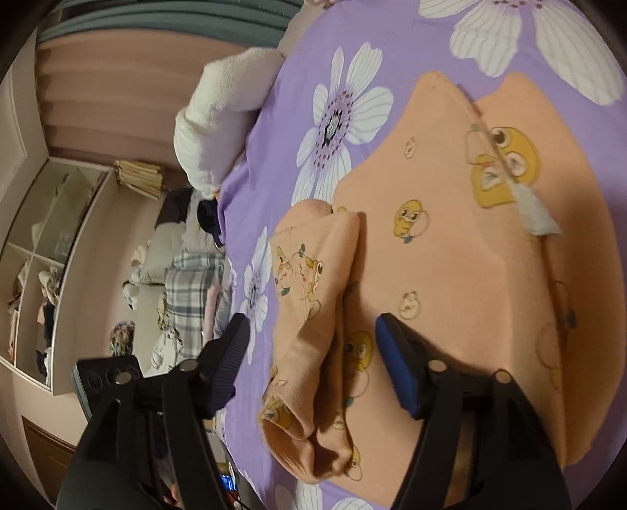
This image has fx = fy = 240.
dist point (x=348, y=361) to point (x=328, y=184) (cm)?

approximately 18.2cm

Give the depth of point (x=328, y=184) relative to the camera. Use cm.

approximately 25.1cm

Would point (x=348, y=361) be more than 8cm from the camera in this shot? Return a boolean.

true

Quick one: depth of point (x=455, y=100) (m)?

approximately 0.086m

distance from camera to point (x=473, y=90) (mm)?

approximately 93mm

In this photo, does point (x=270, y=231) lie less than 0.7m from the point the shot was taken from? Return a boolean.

true

